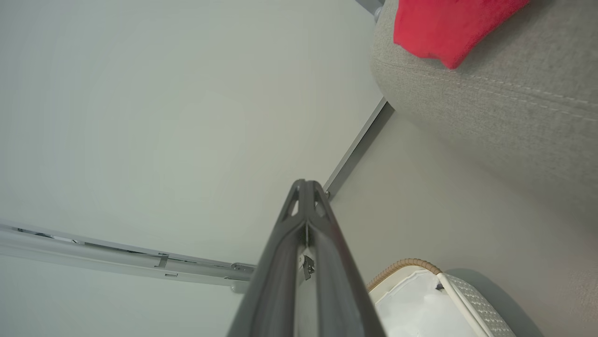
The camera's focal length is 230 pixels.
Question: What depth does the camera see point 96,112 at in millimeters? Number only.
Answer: 525

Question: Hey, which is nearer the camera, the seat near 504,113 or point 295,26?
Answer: seat near 504,113

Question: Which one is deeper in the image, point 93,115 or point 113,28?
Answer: point 93,115

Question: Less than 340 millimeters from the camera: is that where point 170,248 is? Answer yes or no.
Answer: No

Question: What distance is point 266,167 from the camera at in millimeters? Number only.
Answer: 707

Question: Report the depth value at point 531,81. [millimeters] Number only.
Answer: 143

